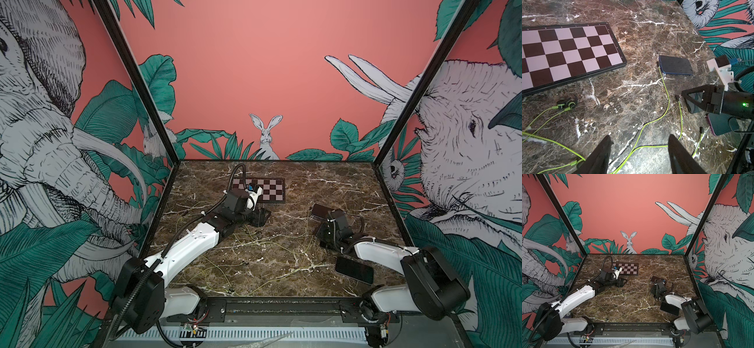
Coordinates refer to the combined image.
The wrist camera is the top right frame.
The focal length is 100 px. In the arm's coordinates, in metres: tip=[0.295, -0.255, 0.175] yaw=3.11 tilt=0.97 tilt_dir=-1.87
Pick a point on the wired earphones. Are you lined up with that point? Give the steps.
Wired earphones: pixel (572, 105)
Going straight down, the gripper lands at: (614, 136)
Error right in the image ≈ -0.098 m
Error up in the image ≈ 0.056 m
Image right, in the arm's axes = (cos(yaw), sin(yaw)) = (cos(3.11), sin(3.11)) = (-1.000, 0.032)
Image up, in the arm's axes = (-sin(yaw), cos(yaw)) = (-0.032, -1.000)
Move = error right × image right + error up × image up = -0.098 × (-1.000, 0.032) + 0.056 × (-0.032, -1.000) = (0.096, -0.059) m
Goal = tip + move = (0.295, -0.255) + (0.096, -0.059) = (0.391, -0.314) m
Distance to move = √(0.096² + (-0.059)²) = 0.113 m
Lined up (within 0.02 m)? 0.113 ≥ 0.02, so no
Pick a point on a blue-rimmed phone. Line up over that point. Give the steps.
Blue-rimmed phone: pixel (675, 65)
Going straight down, the gripper lands at: (614, 136)
Error right in the image ≈ 0.208 m
Error up in the image ≈ 0.230 m
Image right, in the arm's axes = (cos(yaw), sin(yaw)) = (cos(3.11), sin(3.11)) = (-1.000, 0.032)
Image up, in the arm's axes = (-sin(yaw), cos(yaw)) = (-0.032, -1.000)
Move = error right × image right + error up × image up = 0.208 × (-1.000, 0.032) + 0.230 × (-0.032, -1.000) = (-0.215, -0.223) m
Goal = tip + move = (0.295, -0.255) + (-0.215, -0.223) = (0.080, -0.478) m
Distance to move = √((-0.215)² + (-0.223)²) = 0.310 m
Lined up already (within 0.02 m)? 0.310 ≥ 0.02, so no
